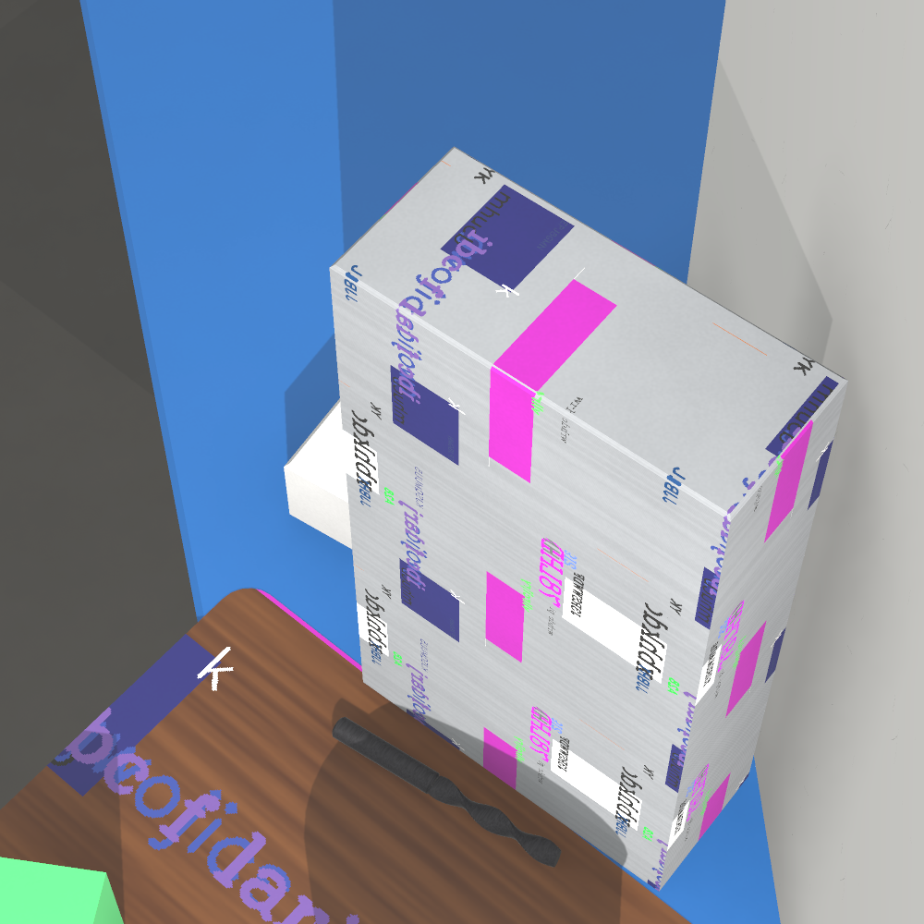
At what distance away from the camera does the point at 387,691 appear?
1.871 feet

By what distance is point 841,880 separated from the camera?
1.523 feet

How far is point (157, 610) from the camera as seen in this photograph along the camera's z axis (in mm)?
1389

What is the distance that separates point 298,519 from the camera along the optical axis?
1.986 feet

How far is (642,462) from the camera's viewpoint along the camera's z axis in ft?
1.332

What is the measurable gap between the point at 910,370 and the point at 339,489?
0.754 feet

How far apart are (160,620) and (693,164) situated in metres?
0.780

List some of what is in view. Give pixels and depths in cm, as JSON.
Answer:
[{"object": "box", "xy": [571, 505], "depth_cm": 43.5}]

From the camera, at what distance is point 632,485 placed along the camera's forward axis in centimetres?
41.4

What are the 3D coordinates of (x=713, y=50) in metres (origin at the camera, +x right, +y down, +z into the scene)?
(0.079, -0.130, 0.700)

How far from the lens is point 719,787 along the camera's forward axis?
53.7cm

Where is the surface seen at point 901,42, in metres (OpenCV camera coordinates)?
(0.073, -0.070, 0.371)

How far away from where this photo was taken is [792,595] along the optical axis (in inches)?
19.02

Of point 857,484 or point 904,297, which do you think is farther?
point 857,484

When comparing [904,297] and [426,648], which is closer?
[904,297]

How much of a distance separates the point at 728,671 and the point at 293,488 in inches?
6.38

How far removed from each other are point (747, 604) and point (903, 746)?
59 millimetres

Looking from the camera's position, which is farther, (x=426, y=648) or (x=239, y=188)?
(x=239, y=188)
